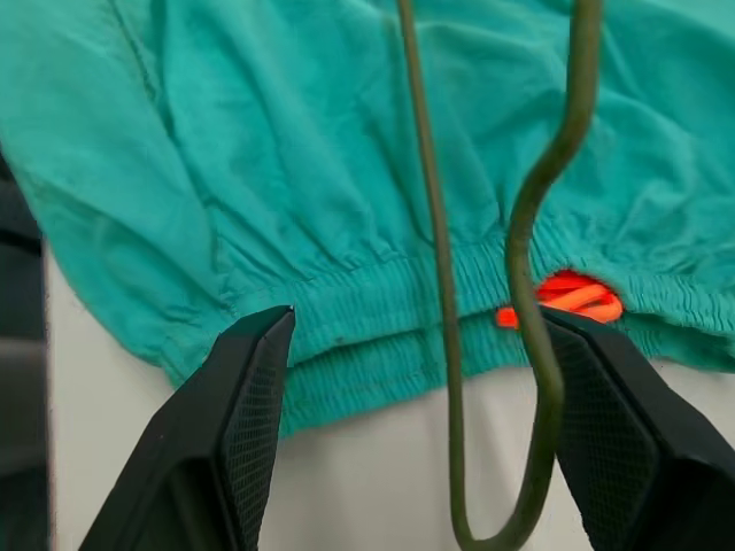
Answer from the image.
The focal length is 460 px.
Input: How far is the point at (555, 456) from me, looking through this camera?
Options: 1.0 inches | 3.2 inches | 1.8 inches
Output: 3.2 inches
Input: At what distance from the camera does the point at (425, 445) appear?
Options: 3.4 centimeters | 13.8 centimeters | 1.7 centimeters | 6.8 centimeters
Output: 13.8 centimeters
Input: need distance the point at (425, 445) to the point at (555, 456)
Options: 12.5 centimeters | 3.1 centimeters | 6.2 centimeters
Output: 6.2 centimeters
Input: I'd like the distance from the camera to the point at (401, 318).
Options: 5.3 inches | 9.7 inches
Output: 5.3 inches
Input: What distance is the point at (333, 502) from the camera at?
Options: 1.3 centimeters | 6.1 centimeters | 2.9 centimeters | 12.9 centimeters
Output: 12.9 centimeters
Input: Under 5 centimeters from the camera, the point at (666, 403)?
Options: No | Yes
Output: No
